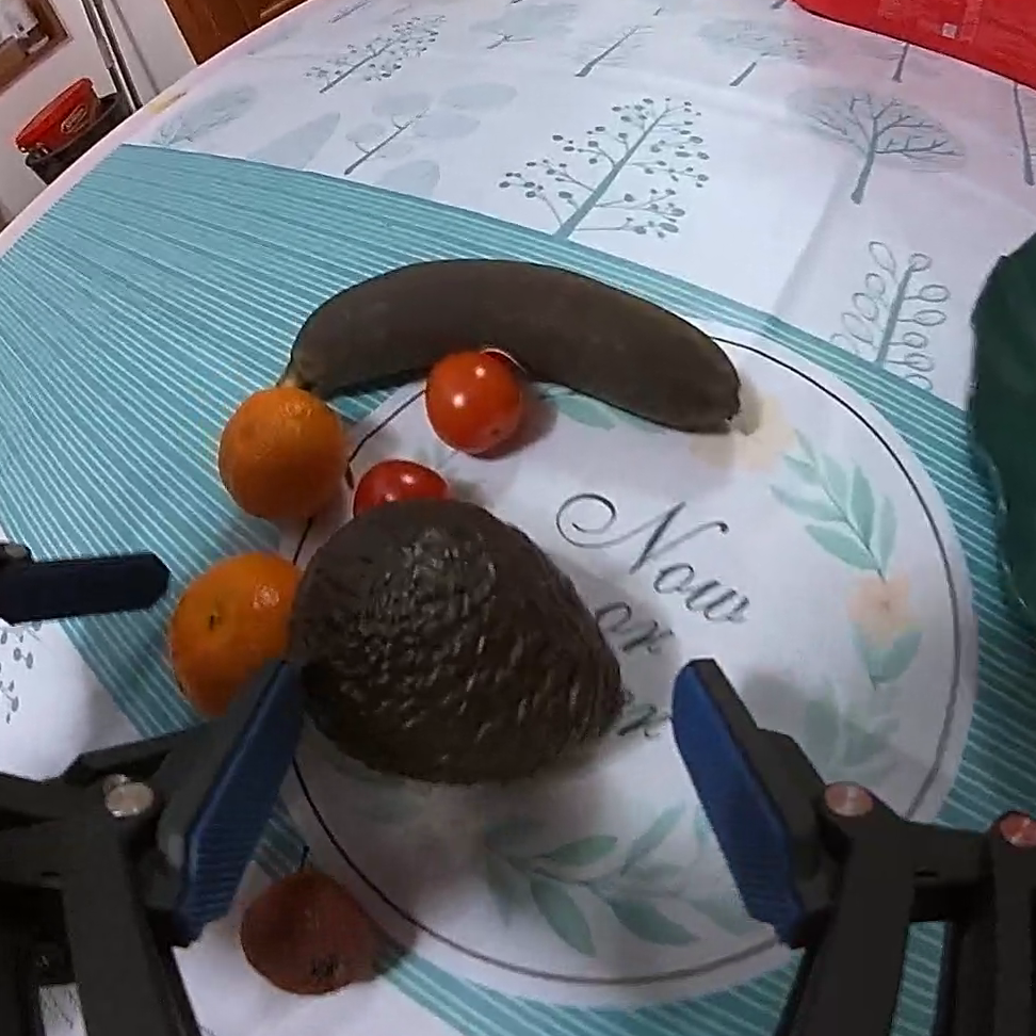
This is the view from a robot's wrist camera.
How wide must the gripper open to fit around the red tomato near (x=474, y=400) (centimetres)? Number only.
2.8
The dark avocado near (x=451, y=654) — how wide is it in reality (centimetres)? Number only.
6.0
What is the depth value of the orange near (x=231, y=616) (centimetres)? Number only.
14.4
